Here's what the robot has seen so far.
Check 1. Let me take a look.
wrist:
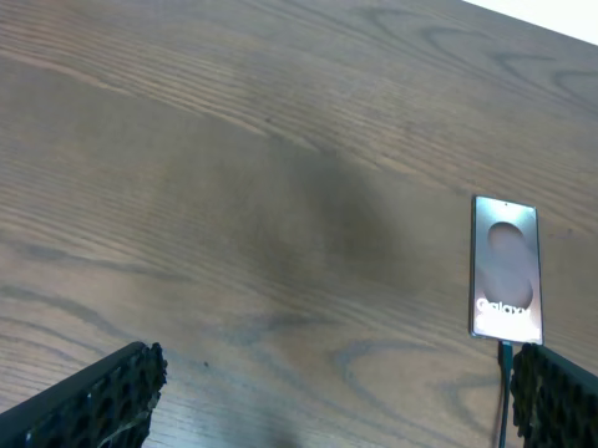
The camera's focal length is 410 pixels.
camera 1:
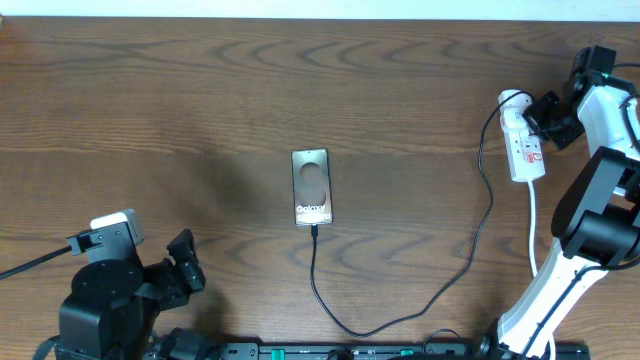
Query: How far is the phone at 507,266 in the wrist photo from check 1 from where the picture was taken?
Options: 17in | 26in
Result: 17in
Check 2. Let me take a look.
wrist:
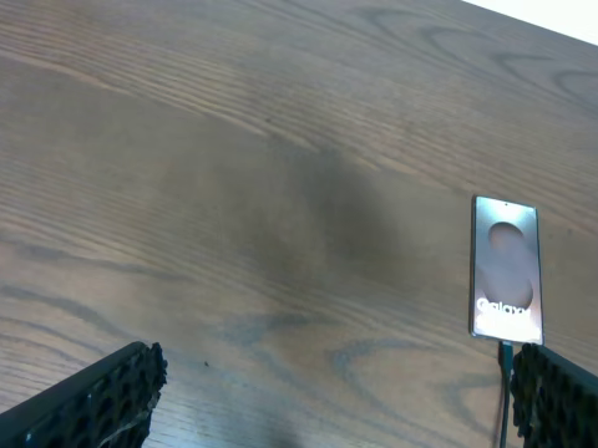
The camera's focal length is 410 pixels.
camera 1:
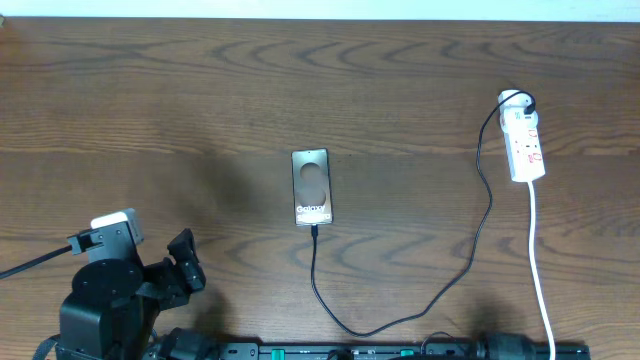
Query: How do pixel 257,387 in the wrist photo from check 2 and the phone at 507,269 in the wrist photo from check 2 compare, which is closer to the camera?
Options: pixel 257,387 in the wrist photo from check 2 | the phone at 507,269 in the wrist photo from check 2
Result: pixel 257,387 in the wrist photo from check 2
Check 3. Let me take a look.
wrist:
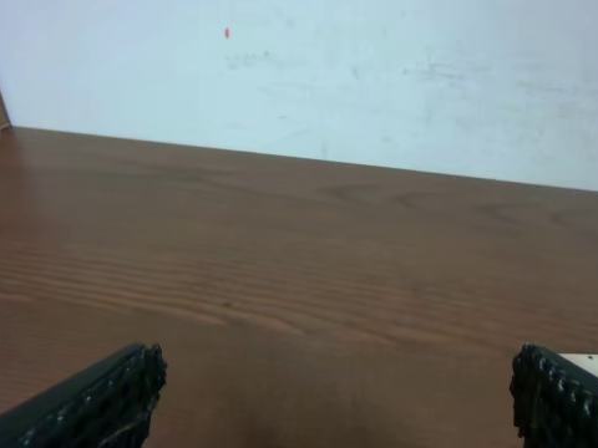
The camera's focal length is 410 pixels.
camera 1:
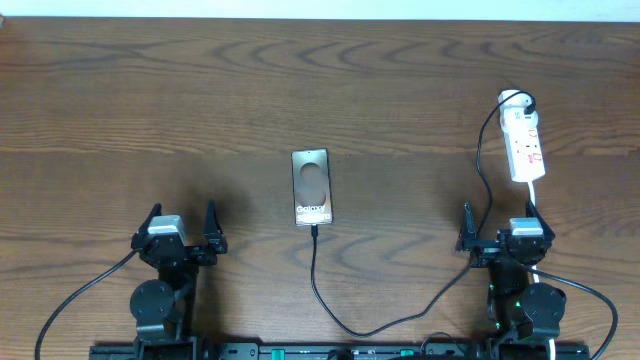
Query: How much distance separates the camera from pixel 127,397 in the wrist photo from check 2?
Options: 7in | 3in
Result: 3in
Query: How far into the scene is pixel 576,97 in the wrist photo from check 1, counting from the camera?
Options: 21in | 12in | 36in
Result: 21in
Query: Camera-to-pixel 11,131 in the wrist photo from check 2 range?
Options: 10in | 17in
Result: 17in
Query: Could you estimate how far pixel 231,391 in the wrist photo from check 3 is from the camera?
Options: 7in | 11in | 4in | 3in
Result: 11in
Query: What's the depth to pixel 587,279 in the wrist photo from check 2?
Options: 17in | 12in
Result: 17in
